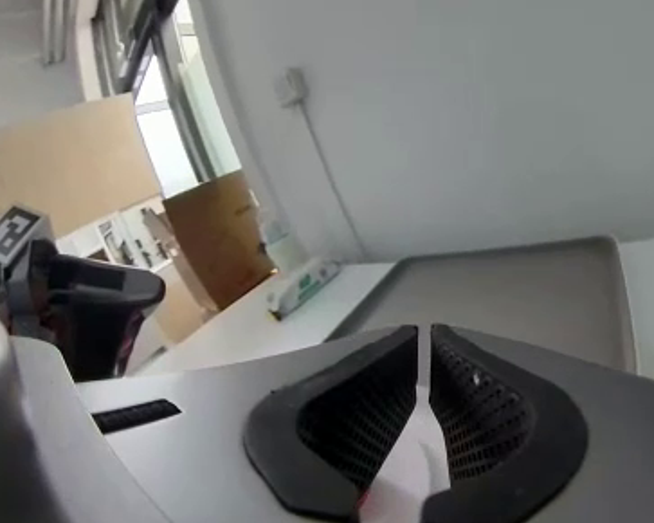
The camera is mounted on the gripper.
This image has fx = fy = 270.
(1) camera to the surface at x=211, y=284 distance pls
a: 103.6 centimeters b: 416.5 centimeters c: 207.7 centimeters d: 51.6 centimeters
Solution: a
(2) How far would I have to move to get from the surface at x=498, y=101 to the surface at x=411, y=116 in a straight line?
a: 9.1 centimeters b: 19.2 centimeters c: 13.2 centimeters
Solution: b
(3) Need to know the nearer one: the surface at x=411, y=116 or the surface at x=424, y=42.
a: the surface at x=411, y=116 b: the surface at x=424, y=42
Solution: b
(4) From where this photo was taken, how far away is the surface at x=440, y=24?
a: 22.9 centimeters b: 9.4 centimeters c: 14.7 centimeters d: 35.7 centimeters
Solution: d
(5) Which is farther from the spot the photo was taken from, the surface at x=498, y=101 or the surface at x=521, y=192?
a: the surface at x=498, y=101 b: the surface at x=521, y=192
Solution: b
(6) I want to know how far the surface at x=274, y=47 is from the camera.
a: 64.8 centimeters b: 31.2 centimeters
Solution: a
(7) Any idea how far the surface at x=440, y=24 is from the surface at x=521, y=192?
a: 81.9 centimeters b: 38.4 centimeters c: 174.6 centimeters
Solution: b
